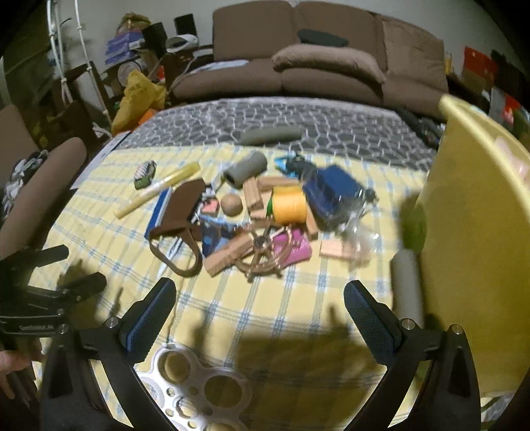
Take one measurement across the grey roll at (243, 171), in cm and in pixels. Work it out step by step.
Actual size ≈ 5.8 cm
Opposite edges: (228, 182), (265, 156)
Apparent size = √((265 − 228)² + (182 − 156)²) = 45 px
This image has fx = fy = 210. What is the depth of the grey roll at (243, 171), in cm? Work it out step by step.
Depth = focal length × actual size ÷ apparent size = 210 × 5.8 ÷ 45 = 27.1 cm
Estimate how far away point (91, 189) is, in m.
0.30
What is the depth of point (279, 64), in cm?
74.9
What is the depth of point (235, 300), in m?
0.17
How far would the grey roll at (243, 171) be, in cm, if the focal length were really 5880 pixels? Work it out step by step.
Depth = focal length × actual size ÷ apparent size = 5880 × 5.8 ÷ 45 = 757.9 cm
